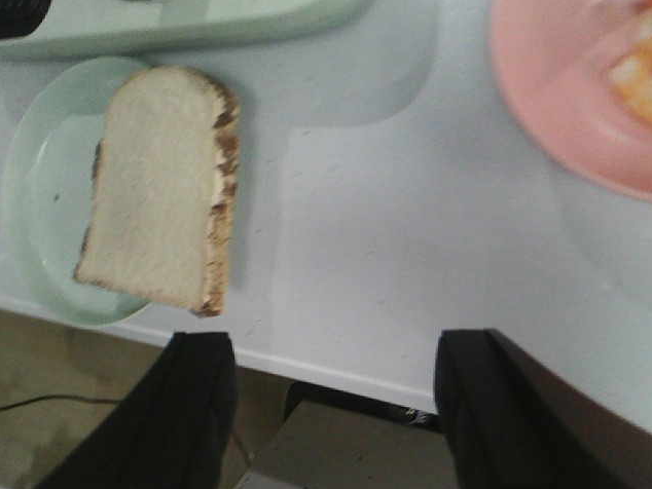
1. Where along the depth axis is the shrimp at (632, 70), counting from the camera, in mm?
Approximately 215 mm.
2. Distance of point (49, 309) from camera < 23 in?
yes
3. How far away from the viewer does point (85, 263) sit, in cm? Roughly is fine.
I'd say 32 cm.
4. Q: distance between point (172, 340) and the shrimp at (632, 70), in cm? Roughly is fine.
They're about 22 cm apart.
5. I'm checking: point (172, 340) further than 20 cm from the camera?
no
